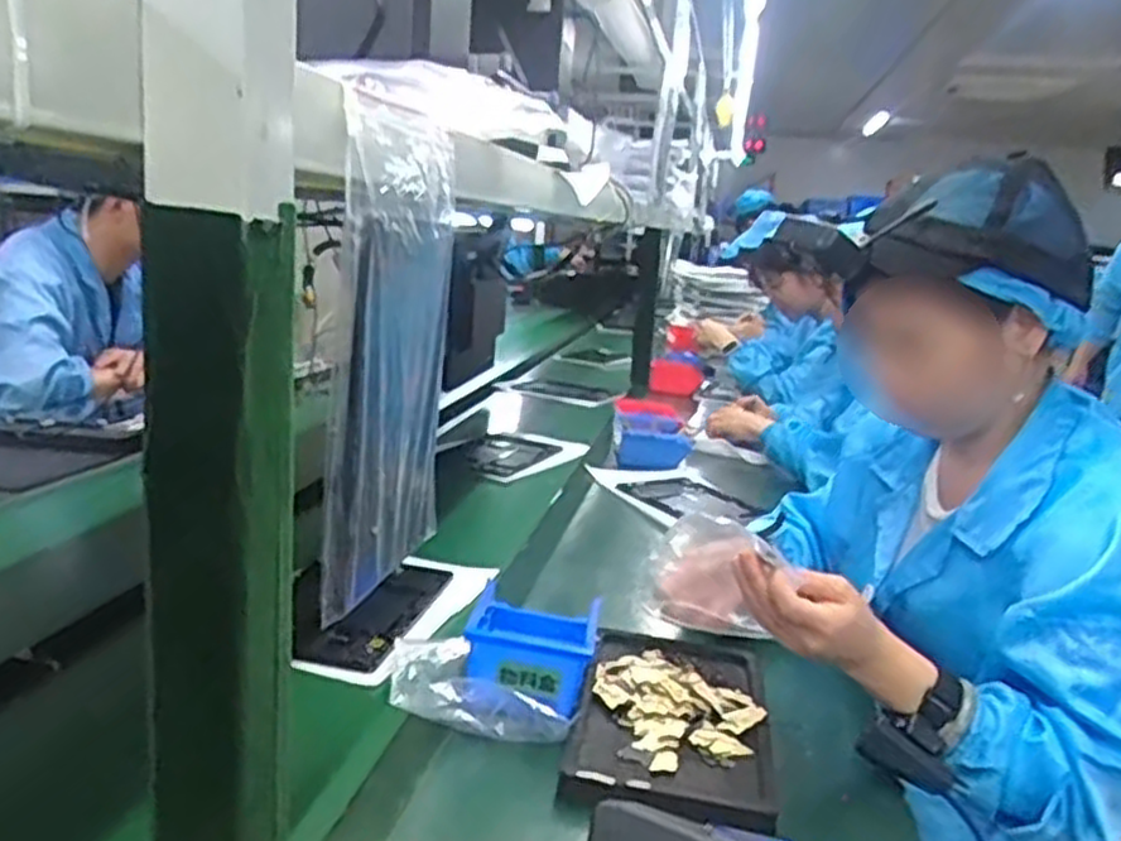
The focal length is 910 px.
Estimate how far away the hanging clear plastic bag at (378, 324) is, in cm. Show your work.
Endpoints: (368, 91), (344, 616)
True span ~ 34.3 cm
Span in pixels = sqrt((368 - 344)**2 + (616 - 91)**2) = 526 px
Distance = focal length * true span / span in pixels = 910 * 34.3 / 526 = 59.3 cm
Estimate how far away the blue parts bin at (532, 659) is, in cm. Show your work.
Endpoints: (466, 622), (592, 662)
True span ~ 11.6 cm
Span in pixels = sqrt((592 - 466)**2 + (662 - 622)**2) = 132 px
Distance = focal length * true span / span in pixels = 910 * 11.6 / 132 = 80.0 cm
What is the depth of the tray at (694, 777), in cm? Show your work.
Endpoints: (561, 757), (776, 789)
True span ~ 18.3 cm
Span in pixels = sqrt((776 - 561)**2 + (789 - 757)**2) = 217 px
Distance = focal length * true span / span in pixels = 910 * 18.3 / 217 = 76.7 cm
